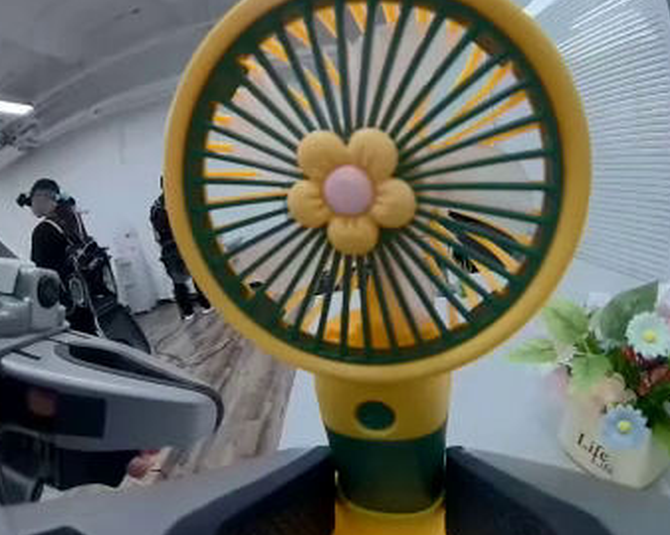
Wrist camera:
distance camera the spot at pixel (429,361)
6.4 cm
What's the range from the camera to the spot at pixel (524,480)?
5.9 cm
What distance separates the spot at pixel (589,64) from the camera?
71.4 cm
Depth reading at the spot at pixel (472,530)?
6.5 cm
I need to know which of the spot at pixel (274,413) and the spot at pixel (450,442) is farther from the camera.
the spot at pixel (274,413)
Looking at this photo, what's the depth of the spot at pixel (169,56)?
323.3 cm
Distance between the spot at pixel (274,413) and the spot at pixel (524,480) please
165.8 cm
